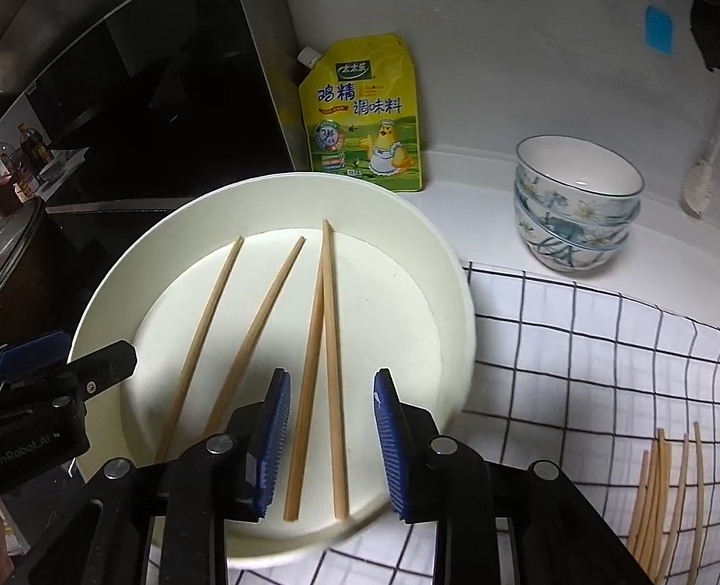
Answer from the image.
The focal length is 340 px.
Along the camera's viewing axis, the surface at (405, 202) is 23.4 cm out.
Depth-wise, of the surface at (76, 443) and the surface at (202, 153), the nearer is the surface at (76, 443).
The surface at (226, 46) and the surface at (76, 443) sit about 31.7 cm from each other.
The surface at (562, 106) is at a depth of 26.1 cm.
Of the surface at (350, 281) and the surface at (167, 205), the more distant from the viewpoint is the surface at (167, 205).
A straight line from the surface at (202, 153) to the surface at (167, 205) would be 13.3 cm long.
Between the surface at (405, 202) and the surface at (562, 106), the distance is 21.7 cm.
